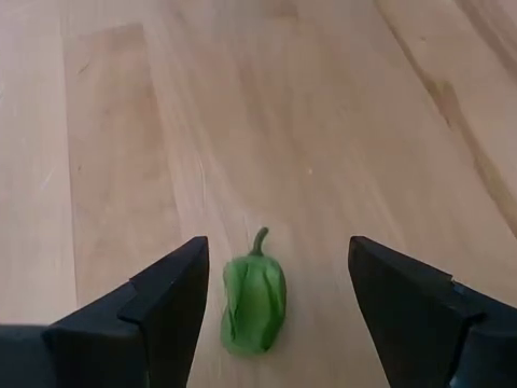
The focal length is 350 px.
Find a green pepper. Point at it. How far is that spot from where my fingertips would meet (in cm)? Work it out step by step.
Where the fingertips would meet: pixel (282, 258), depth ≈ 11.0 cm
Green pepper: pixel (253, 304), depth ≈ 12.1 cm
Ahead = object depth − fingertip depth = 12.1 − 11.0 = 1.1 cm
Right of the fingertips ≈ -0.9 cm
Down from the fingertips ≈ 1.8 cm
Distance = √(ahead² + right² + down²) = √(1.1² + (-0.9)² + 1.8²) = 2.3 cm
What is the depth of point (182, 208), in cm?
15.8
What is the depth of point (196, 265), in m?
0.089
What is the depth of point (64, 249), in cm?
15.2
